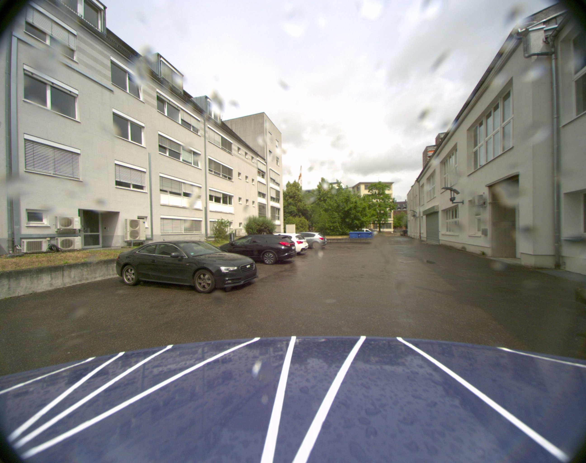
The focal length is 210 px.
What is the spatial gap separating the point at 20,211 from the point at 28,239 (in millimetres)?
1188

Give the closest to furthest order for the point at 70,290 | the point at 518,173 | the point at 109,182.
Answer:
the point at 70,290 < the point at 518,173 < the point at 109,182

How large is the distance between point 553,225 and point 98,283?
1530 cm

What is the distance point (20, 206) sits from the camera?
28.8ft

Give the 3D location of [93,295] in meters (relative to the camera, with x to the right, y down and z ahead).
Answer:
(-5.65, 1.72, 5.79)

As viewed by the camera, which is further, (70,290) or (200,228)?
(200,228)

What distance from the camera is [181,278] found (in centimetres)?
547

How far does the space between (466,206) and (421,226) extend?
685 inches

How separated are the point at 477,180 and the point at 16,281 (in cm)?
1853

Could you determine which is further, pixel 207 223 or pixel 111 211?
pixel 207 223

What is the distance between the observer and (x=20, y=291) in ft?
17.3

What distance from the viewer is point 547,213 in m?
6.95

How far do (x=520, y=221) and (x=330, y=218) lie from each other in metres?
23.5

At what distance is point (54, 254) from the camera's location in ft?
30.7

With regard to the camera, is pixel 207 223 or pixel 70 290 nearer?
pixel 70 290

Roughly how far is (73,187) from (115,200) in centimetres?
188

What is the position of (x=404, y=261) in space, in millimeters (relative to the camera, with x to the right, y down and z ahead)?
(5558, 1389, 10402)

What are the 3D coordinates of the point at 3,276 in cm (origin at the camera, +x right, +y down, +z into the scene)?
(-751, 110, 533)

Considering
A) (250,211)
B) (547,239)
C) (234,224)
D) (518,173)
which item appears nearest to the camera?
(547,239)

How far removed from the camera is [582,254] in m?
6.01

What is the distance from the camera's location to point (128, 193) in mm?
12889

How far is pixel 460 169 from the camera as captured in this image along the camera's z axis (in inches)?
535

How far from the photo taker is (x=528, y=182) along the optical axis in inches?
288
